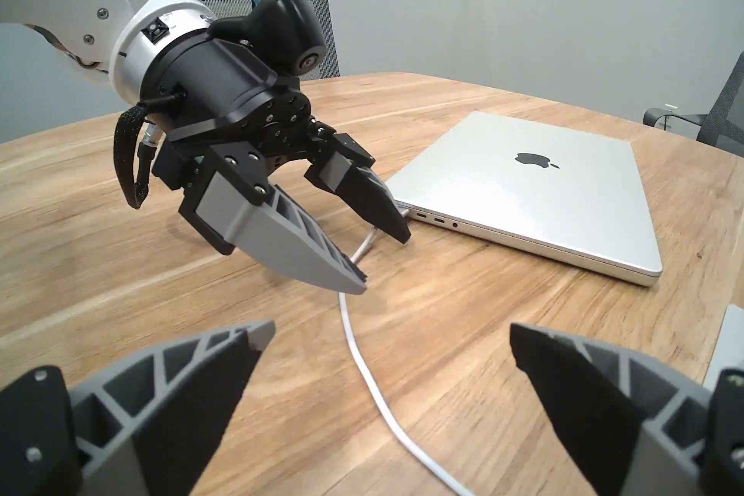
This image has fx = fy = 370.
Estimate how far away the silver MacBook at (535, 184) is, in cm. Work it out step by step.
Actual size: about 21.7 cm
Edges: (422, 152), (650, 218)
Size in the image = sqrt((650 - 422)^2 + (218 - 152)^2) = 237 px
Depth = focal length * actual size / size in the image = 370 * 21.7 / 237 = 33.9 cm
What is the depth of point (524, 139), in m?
0.440
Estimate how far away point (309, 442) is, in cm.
14.8
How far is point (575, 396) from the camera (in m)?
0.080
